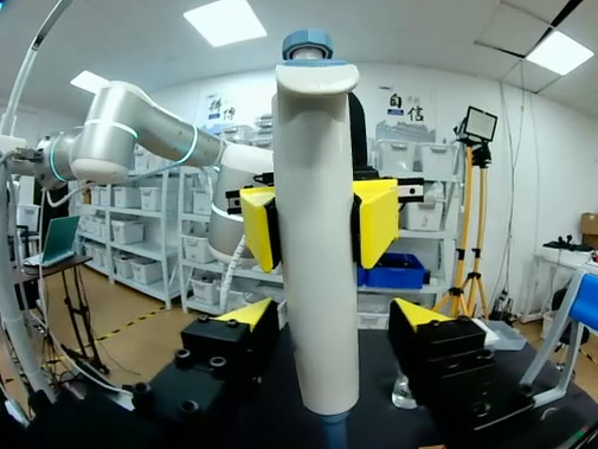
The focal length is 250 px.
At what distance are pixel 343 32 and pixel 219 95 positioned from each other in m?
1.600

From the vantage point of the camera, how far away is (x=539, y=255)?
1.479 metres

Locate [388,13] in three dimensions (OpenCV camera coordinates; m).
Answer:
(0.623, -1.622, 1.316)

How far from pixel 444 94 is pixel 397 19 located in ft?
3.246

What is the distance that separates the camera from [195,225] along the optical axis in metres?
2.648

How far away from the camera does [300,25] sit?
5.397 feet

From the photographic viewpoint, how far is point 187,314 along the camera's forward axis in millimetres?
2183

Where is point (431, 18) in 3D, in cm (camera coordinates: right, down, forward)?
(96.0, -160.5, 123.2)

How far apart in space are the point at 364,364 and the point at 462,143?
1.666 meters

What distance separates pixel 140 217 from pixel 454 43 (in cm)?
410.5

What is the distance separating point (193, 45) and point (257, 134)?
1315 mm

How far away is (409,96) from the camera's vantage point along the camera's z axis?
2.063m

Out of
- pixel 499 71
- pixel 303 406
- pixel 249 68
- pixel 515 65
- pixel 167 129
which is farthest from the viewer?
pixel 249 68

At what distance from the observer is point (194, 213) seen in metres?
2.178

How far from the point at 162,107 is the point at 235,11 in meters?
1.952

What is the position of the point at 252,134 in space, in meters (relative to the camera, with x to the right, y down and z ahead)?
(-0.404, -0.746, 1.987)

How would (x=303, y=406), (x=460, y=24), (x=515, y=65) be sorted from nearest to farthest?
1. (x=303, y=406)
2. (x=460, y=24)
3. (x=515, y=65)

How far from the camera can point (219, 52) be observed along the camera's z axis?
209.0cm

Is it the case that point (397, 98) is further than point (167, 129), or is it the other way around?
point (397, 98)

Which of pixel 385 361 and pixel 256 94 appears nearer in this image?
pixel 385 361

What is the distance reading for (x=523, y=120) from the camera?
173.3 cm

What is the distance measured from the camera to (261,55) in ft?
7.104

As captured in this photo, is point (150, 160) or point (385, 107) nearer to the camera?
point (385, 107)
